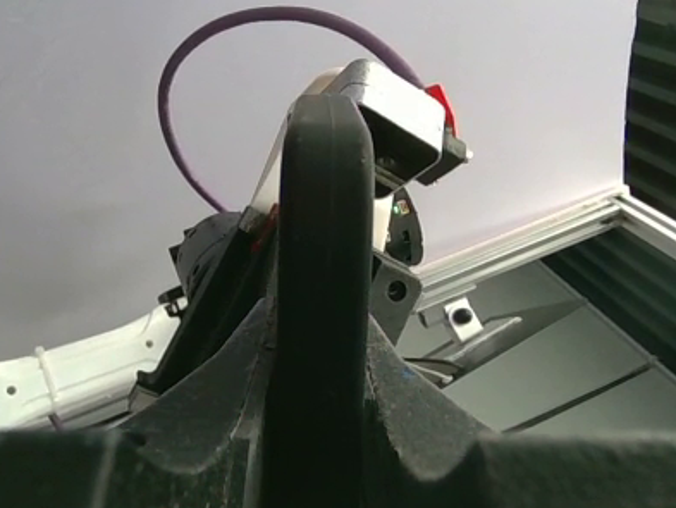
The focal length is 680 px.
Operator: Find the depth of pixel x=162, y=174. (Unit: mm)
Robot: 749 millimetres
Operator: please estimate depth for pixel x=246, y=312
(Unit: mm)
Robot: 241 millimetres
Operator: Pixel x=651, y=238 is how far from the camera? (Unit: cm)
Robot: 91.3 centimetres
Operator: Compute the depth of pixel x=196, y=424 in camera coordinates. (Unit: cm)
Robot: 7.9 centimetres
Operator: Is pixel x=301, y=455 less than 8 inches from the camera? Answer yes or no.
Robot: Yes
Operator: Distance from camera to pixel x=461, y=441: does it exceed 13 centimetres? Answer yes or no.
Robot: No
